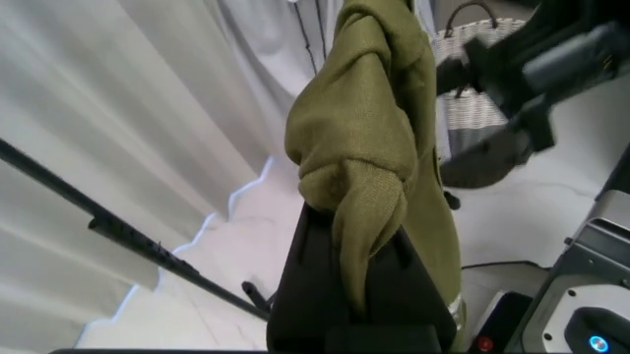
Depth of the spot at pixel (589, 199) from the viewer? No need to be exact. Reply in plain English.
Answer: Looking through the camera, the spot at pixel (589, 199) is about 101 cm away.
Please compute the straight-line distance between the spot at pixel (154, 50) and the spot at pixel (609, 100). No need to be exact. Reply in plain English.
Answer: Measured in 3D, the distance from the spot at pixel (154, 50) to the spot at pixel (609, 100) is 164 cm.
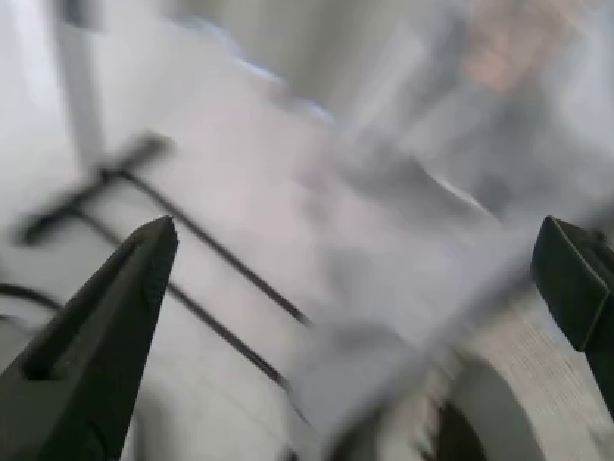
Depth of the spot at pixel (370, 227) from the viewer? No need to be exact. Reply in plain English.
Answer: Looking through the camera, the spot at pixel (370, 227) is about 49 cm away.
Please compute the straight-line distance between the spot at pixel (514, 442) and the spot at pixel (370, 227). No need to be exact. Reply in plain English.
Answer: Measured in 3D, the distance from the spot at pixel (514, 442) to the spot at pixel (370, 227) is 63 cm.
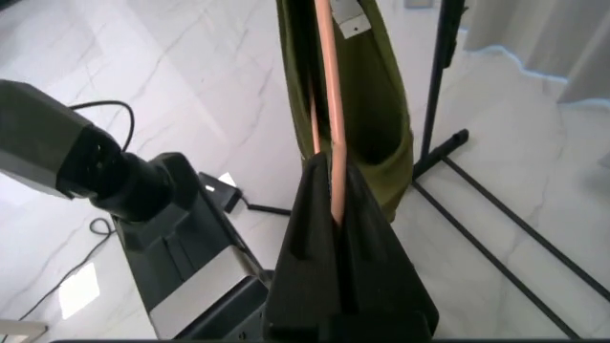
Depth of the spot at pixel (476, 146) from the viewer? No need to be exact. Reply in plain English.
Answer: Looking through the camera, the spot at pixel (476, 146) is about 108 cm away.
Please compute the straight-line distance between the spot at pixel (60, 302) and the spot at pixel (551, 80). No need to be exact. Reply in plain English.
Answer: Measured in 3D, the distance from the spot at pixel (60, 302) to the spot at pixel (551, 80) is 200 cm.
